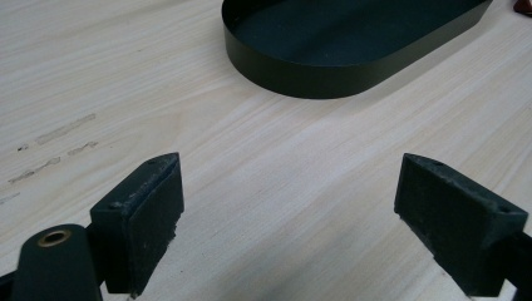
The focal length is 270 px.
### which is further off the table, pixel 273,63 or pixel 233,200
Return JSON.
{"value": "pixel 273,63"}

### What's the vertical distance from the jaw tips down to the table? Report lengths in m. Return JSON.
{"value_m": 0.051}

